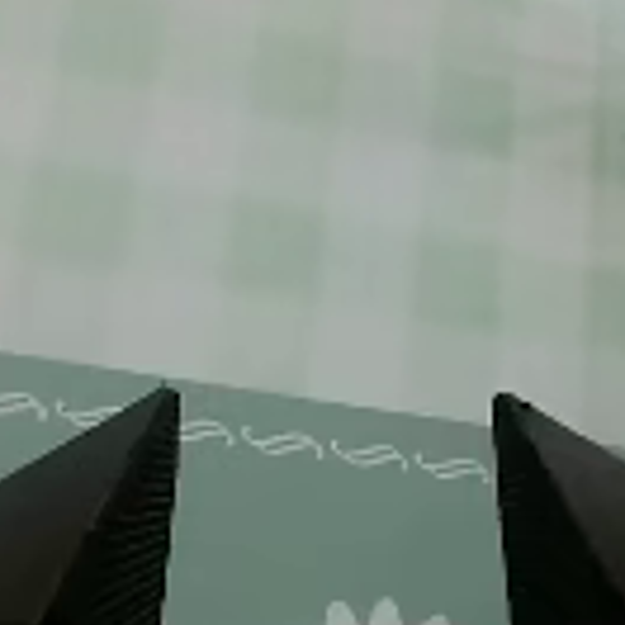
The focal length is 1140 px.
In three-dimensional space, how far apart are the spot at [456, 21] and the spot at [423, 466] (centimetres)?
Straight line: 19.9 cm.
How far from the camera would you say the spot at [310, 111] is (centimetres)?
The camera is 47.3 cm from the spot at [310, 111].
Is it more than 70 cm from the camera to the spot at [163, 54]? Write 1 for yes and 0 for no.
0
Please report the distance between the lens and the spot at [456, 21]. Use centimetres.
Somewhere near 50.2 cm.
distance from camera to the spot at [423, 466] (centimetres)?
Estimated at 44.7 cm.
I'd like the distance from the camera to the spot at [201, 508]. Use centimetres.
It's about 42.3 cm away.
